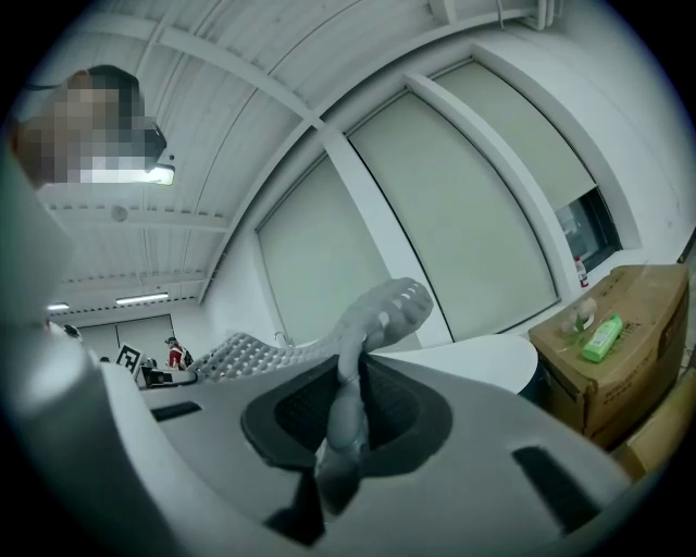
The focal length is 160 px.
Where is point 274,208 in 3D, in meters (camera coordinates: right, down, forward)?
(-0.961, -0.876, 1.938)

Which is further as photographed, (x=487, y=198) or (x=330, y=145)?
(x=330, y=145)

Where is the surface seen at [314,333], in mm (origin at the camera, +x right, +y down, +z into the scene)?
(-369, 623, 1707)

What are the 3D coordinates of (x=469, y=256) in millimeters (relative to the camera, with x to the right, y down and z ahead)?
(731, -120, 867)

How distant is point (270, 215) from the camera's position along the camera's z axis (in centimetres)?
201.2

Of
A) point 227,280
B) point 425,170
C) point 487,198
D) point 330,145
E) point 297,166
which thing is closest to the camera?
point 487,198

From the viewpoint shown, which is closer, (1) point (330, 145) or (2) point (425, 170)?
(2) point (425, 170)

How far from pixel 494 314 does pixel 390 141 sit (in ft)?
4.770

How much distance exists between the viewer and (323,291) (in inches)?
62.90

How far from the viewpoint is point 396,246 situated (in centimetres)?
107.6

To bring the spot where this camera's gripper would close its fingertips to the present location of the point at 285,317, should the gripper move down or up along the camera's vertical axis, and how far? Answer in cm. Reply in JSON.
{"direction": "down", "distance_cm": 46.4}

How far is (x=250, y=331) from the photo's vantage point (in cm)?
224.8

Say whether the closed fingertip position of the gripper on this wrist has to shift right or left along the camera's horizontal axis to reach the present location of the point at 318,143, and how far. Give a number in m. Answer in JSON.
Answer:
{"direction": "left", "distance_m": 0.298}

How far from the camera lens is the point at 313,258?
163.8cm

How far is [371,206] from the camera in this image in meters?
1.149

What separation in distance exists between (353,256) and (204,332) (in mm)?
5510

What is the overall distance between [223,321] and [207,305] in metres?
1.523

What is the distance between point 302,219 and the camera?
1.689 metres

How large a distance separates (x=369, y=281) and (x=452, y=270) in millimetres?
639

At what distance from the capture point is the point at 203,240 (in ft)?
7.540

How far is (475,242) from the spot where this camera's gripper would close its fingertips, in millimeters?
1099

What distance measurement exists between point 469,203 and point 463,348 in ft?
2.925

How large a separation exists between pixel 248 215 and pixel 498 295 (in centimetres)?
282.8

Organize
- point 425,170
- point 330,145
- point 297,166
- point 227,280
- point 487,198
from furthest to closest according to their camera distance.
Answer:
point 227,280 → point 297,166 → point 330,145 → point 425,170 → point 487,198

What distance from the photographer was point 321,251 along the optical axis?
1577 mm

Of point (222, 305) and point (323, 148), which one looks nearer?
point (323, 148)

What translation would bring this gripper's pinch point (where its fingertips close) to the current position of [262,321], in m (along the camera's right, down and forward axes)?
(-1.143, 0.555, 1.901)
